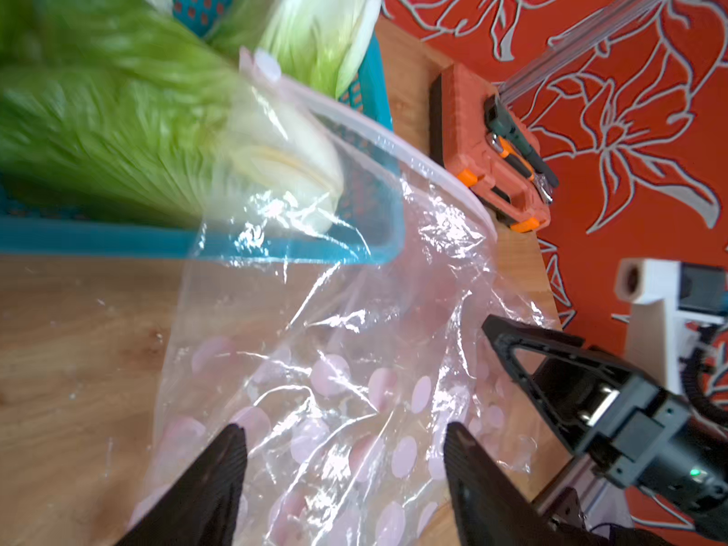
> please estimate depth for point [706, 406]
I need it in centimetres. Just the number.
22.0
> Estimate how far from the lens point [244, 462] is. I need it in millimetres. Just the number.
97
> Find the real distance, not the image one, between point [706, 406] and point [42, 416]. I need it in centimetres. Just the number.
41.6
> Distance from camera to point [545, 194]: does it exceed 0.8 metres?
No
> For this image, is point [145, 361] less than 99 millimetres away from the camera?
No
